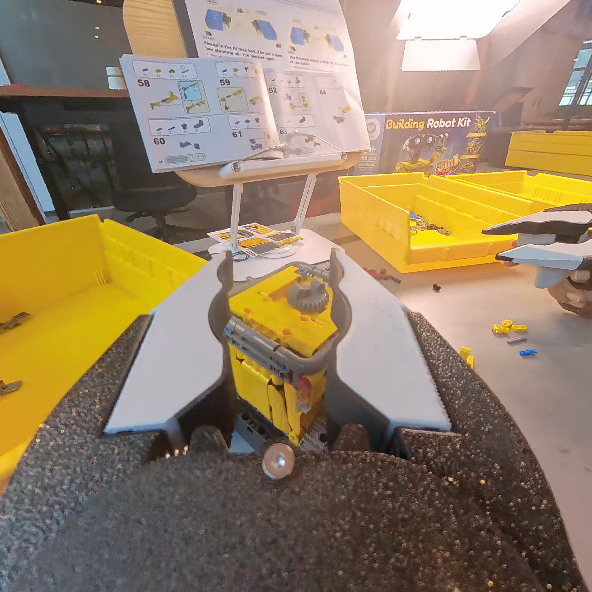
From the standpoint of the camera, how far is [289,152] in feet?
1.346

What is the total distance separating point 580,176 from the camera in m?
0.810

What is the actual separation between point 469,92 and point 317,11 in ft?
1.374

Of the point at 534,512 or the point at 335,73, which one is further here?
the point at 335,73

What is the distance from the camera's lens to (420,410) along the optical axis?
6.8 cm

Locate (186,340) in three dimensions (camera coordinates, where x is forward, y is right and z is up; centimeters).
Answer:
(8.3, -3.2, -1.3)

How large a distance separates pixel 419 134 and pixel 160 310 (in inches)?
29.14

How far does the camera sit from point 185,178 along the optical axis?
34.7 centimetres

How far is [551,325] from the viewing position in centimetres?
35.2

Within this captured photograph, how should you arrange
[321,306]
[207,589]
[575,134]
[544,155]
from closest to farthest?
[207,589] → [321,306] → [575,134] → [544,155]

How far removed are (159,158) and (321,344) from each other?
0.309 m

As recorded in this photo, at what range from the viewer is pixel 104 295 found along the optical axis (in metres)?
0.396

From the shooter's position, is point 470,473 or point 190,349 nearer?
point 470,473

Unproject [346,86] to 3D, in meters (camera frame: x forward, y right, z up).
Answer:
(0.463, 0.083, 0.356)

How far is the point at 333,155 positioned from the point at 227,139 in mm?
170

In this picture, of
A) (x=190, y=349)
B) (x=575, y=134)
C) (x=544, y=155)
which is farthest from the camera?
(x=544, y=155)

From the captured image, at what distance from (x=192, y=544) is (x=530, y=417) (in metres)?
0.301

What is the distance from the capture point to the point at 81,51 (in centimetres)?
256.3

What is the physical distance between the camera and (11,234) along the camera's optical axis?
1.061ft

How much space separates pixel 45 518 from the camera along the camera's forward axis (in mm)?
49

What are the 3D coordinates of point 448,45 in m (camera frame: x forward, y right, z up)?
(0.628, 0.345, 0.574)

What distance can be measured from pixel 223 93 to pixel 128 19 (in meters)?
0.124

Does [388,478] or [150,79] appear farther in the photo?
[150,79]
